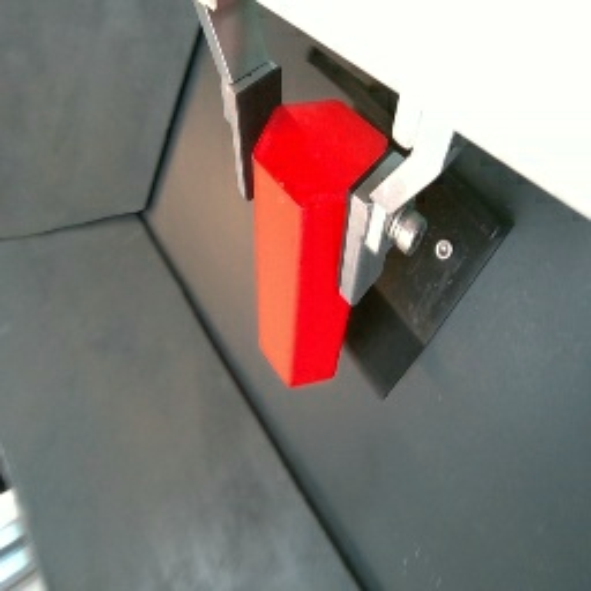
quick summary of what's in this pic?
A gripper's two fingers hold a red, straight-sided block with a flat, angular top in front of dark grey panels.

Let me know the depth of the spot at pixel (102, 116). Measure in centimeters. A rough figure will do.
36 centimeters

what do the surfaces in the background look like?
Dark grey flat panels with seams

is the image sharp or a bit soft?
A bit soft and grainy

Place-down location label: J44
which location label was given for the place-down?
J44

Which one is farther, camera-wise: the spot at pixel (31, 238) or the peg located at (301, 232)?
The spot at pixel (31, 238)

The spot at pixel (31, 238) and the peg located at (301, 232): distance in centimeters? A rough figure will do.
43 centimeters

